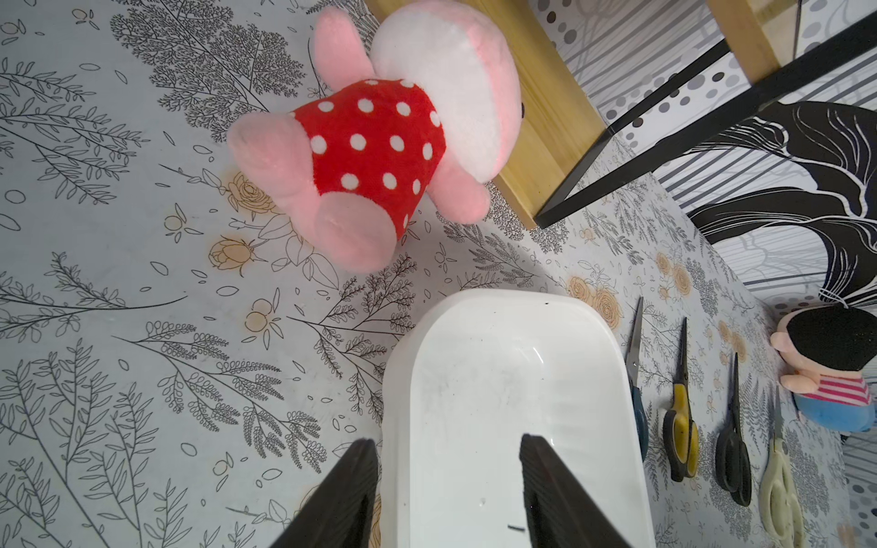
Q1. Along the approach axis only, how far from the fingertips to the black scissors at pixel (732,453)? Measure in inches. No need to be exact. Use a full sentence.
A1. In the pointing direction, the distance still to close between the jaws and the black scissors at pixel (732,453) is 7 in.

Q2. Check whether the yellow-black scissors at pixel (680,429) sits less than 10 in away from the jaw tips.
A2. No

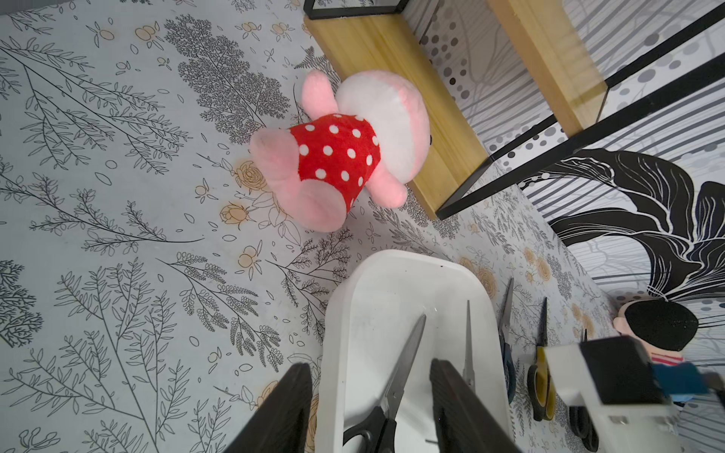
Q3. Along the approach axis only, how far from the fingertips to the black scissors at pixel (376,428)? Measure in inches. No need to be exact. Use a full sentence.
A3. In the pointing direction, the distance still to close between the jaws and the black scissors at pixel (376,428) is 2 in.

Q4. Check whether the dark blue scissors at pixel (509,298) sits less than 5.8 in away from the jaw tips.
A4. No

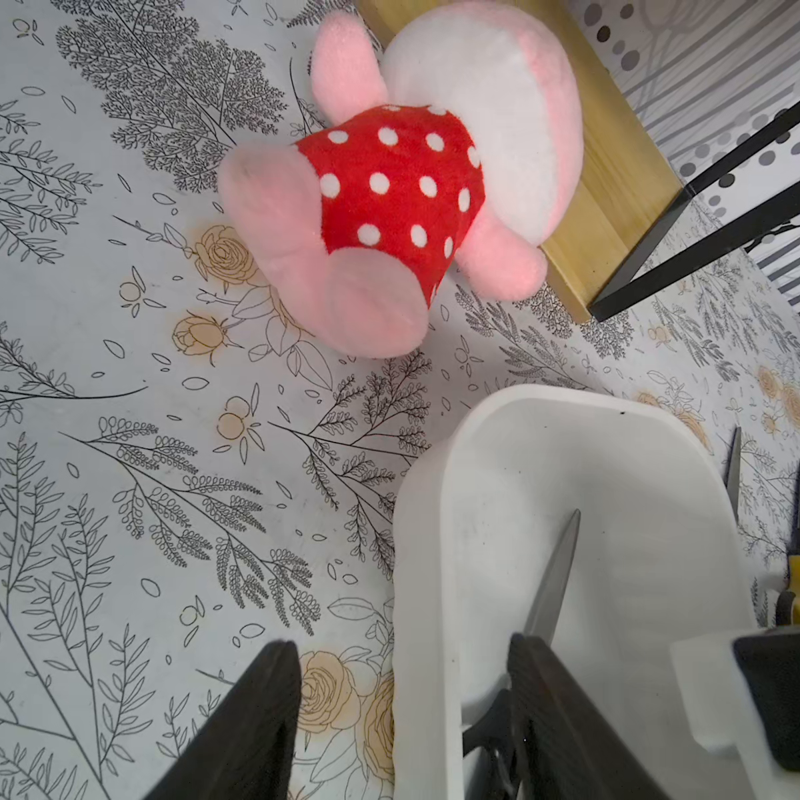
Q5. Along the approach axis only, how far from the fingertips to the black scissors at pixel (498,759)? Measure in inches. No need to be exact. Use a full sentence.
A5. In the pointing direction, the distance still to close between the jaws and the black scissors at pixel (498,759) is 2 in.

